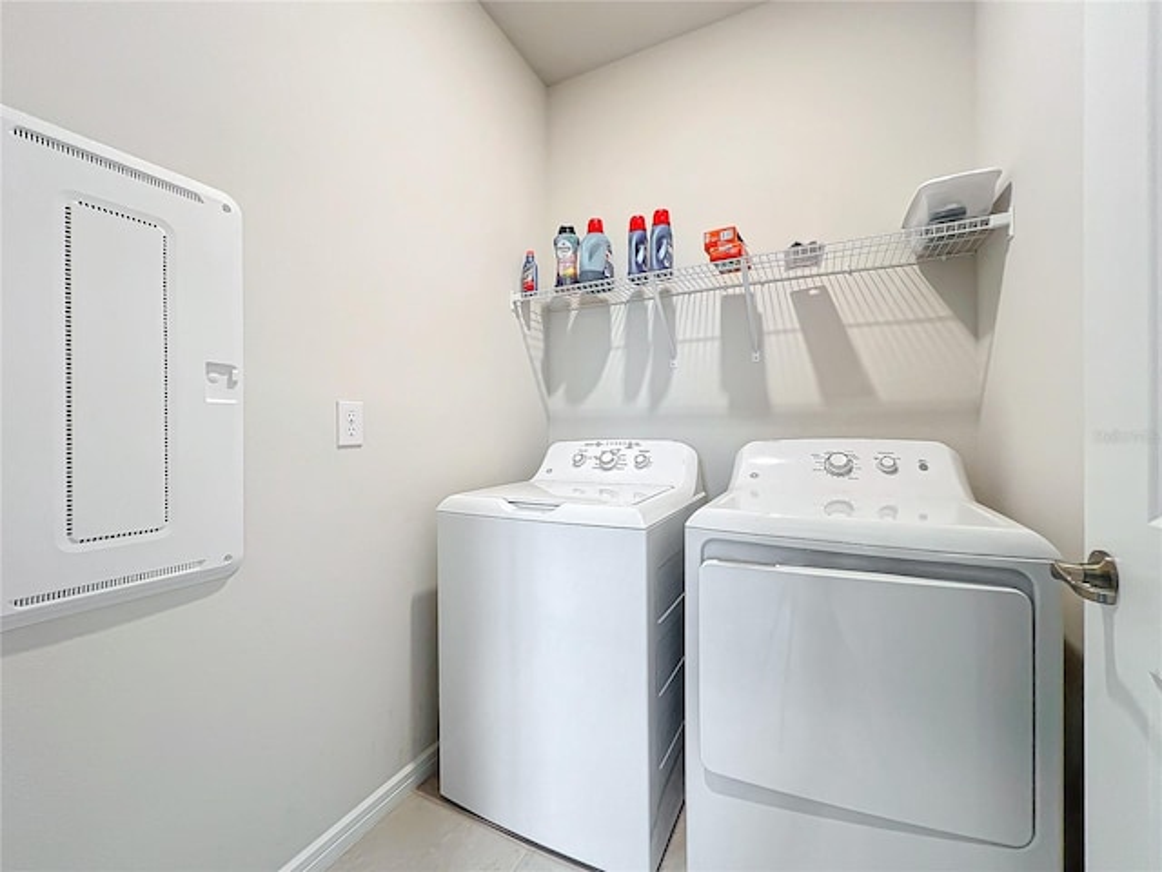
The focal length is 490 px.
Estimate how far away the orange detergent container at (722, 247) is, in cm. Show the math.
Edges: (719, 227), (730, 272)
Physical span ~ 15.1 cm
Span in pixels = sqrt((730 - 719)**2 + (272 - 227)**2) = 46 px
Distance from the camera = focal length * physical span / span in pixels = 490 * 15.1 / 46 = 160.8 cm
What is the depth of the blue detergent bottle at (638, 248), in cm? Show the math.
Edges: (638, 215), (638, 281)
Physical span ~ 24.3 cm
Span in pixels = 281 - 215 = 66 px
Distance from the camera = focal length * physical span / span in pixels = 490 * 24.3 / 66 = 180.4 cm
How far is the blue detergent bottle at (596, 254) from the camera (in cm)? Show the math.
Edges: (596, 217), (596, 292)
Physical span ~ 28.1 cm
Span in pixels = 292 - 217 = 75 px
Distance from the camera = focal length * physical span / span in pixels = 490 * 28.1 / 75 = 183.6 cm
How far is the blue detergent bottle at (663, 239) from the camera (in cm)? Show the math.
Edges: (662, 208), (662, 278)
Physical span ~ 25.0 cm
Span in pixels = 278 - 208 = 70 px
Distance from the camera = focal length * physical span / span in pixels = 490 * 25.0 / 70 = 175.0 cm
